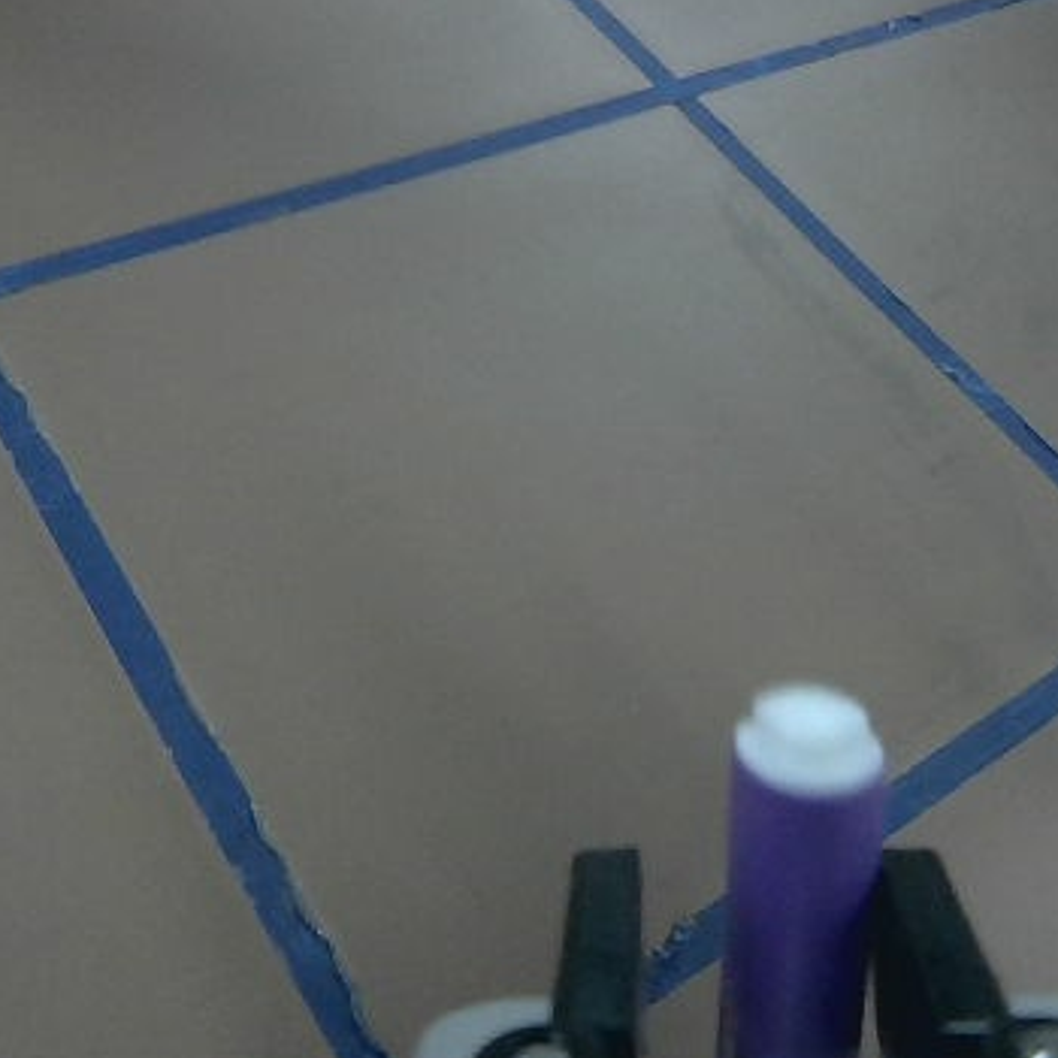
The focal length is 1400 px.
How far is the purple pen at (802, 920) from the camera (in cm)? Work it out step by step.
Actual size ≈ 1.4 cm
Edges: (730, 916), (865, 925)
Size in the image = √((865 - 730)² + (925 - 916)²) = 135 px
Depth = focal length × actual size / size in the image = 1400 × 1.4 / 135 = 14.5 cm
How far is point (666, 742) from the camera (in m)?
0.323
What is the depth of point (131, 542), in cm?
32.8
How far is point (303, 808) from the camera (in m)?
0.295
